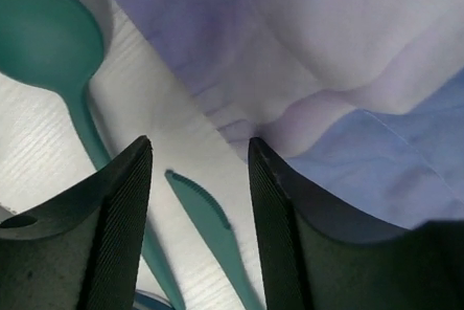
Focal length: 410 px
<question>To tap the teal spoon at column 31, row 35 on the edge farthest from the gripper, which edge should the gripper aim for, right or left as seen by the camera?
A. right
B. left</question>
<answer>B.</answer>
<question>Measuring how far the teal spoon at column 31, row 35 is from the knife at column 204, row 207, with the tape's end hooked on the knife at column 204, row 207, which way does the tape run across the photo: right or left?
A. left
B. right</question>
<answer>A.</answer>
